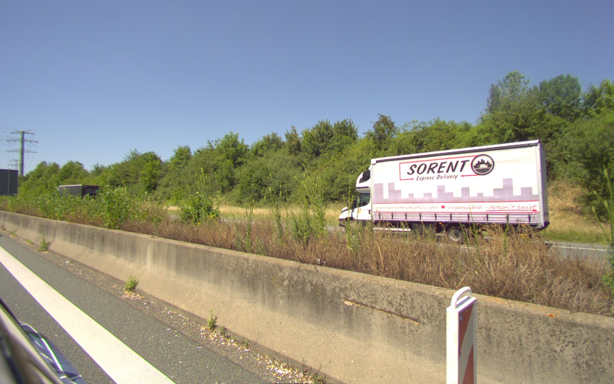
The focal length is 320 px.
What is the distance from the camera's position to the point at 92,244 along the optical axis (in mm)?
6805

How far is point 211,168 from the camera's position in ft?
158

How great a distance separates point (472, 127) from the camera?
1080 inches

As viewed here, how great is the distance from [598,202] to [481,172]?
11.3 feet

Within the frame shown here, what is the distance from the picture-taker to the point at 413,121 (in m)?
29.4

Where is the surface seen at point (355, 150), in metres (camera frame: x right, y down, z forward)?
(5.08, -3.76, 30.37)

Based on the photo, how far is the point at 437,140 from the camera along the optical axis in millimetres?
26581

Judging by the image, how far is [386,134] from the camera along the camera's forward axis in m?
30.1

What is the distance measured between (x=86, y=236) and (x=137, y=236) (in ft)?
9.20

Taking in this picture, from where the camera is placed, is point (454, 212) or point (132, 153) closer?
point (454, 212)

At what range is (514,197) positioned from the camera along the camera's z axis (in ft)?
37.7

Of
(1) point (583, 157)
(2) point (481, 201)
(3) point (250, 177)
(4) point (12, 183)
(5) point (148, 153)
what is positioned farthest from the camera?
(5) point (148, 153)

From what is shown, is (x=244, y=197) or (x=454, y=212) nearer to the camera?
(x=454, y=212)

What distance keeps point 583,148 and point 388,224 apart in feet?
34.5

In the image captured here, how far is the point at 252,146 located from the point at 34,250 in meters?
47.9

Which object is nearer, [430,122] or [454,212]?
[454,212]

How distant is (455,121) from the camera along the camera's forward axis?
27.8m

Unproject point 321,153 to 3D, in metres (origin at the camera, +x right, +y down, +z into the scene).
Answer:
(2.19, -4.08, 35.57)

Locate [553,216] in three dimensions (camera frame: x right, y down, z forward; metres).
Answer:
(8.46, 0.82, 10.75)

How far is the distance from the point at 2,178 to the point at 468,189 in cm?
3149

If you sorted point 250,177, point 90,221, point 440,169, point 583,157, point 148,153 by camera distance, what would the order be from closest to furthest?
point 90,221 < point 583,157 < point 440,169 < point 250,177 < point 148,153

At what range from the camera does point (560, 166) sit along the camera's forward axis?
10.7m

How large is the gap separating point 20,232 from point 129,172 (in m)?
58.9
